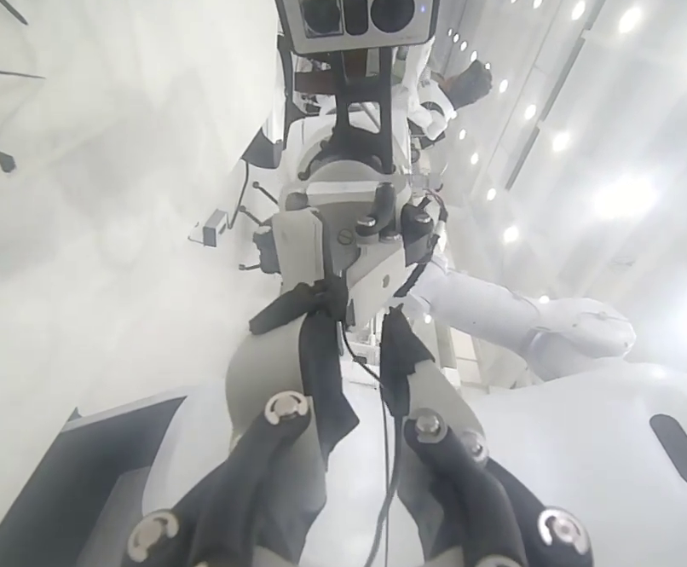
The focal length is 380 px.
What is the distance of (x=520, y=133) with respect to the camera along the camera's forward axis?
19.270 ft

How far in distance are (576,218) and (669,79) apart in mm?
1580

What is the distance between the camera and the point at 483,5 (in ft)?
20.683

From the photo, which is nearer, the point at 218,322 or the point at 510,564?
the point at 510,564

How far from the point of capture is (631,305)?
4.181 metres

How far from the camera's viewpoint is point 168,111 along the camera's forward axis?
315 mm

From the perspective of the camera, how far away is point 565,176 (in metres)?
5.123

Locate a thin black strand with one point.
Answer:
[389, 471]

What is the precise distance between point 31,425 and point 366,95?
0.252 m

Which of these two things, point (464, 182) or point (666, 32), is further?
point (464, 182)

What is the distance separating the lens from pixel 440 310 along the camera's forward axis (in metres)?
0.546

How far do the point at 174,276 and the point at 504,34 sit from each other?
6323 millimetres

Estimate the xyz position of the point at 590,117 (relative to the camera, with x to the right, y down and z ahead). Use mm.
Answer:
(3118, -2029, 4867)

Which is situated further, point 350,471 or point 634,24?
point 634,24

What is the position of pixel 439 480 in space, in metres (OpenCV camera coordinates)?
(0.021, 0.043, 0.077)

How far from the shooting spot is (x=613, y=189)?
4497 mm

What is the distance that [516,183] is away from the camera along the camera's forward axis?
19.202 ft

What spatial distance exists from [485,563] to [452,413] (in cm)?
3.8
